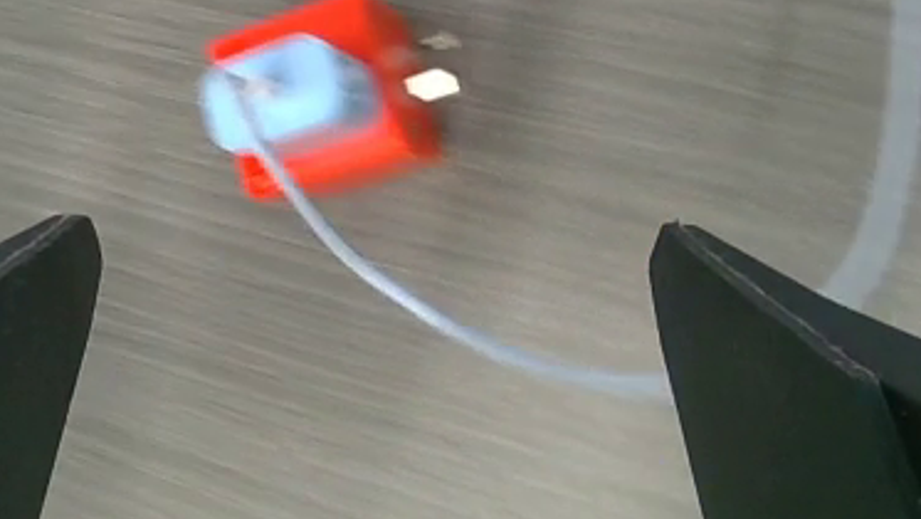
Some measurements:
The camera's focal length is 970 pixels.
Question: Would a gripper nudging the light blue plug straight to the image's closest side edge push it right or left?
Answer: left

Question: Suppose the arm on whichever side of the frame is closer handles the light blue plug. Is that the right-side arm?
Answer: no

